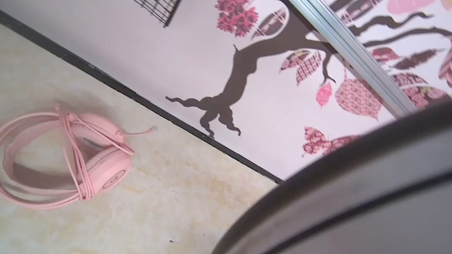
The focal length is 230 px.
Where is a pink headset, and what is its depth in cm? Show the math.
Location: (96, 173)
Edge pixels: (54, 207), (76, 114)
Span in the image = √((76 - 54)² + (207 - 114)²) = 96 px
Actual span ≈ 16.8 cm
Depth = focal length × actual span / span in the image = 230 × 16.8 / 96 = 40.2 cm
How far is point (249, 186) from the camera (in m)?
0.750
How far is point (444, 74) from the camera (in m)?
0.479
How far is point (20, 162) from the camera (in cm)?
42.9
